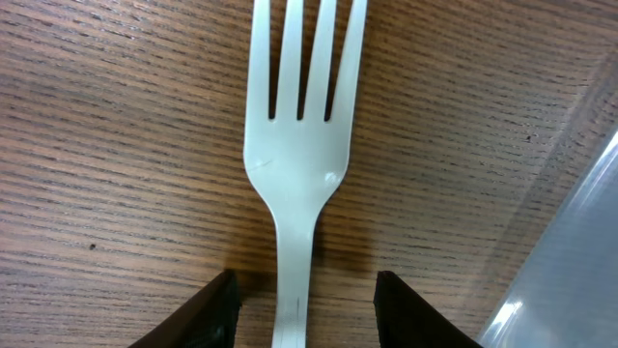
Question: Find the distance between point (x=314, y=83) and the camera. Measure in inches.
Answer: Along the camera's viewing axis, point (x=314, y=83) is 3.1 in out.

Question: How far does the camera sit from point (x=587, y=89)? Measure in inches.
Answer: In camera coordinates, point (x=587, y=89) has a depth of 3.5 in.

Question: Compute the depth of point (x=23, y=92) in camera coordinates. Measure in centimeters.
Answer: From where the picture was taken, point (x=23, y=92) is about 7.1 cm away.

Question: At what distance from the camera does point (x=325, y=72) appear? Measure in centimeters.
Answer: From where the picture was taken, point (x=325, y=72) is about 7.7 cm away.

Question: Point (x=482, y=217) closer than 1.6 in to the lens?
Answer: no

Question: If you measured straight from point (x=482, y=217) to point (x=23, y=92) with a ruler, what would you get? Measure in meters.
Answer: The 3D distance between point (x=482, y=217) and point (x=23, y=92) comes to 0.127 m.

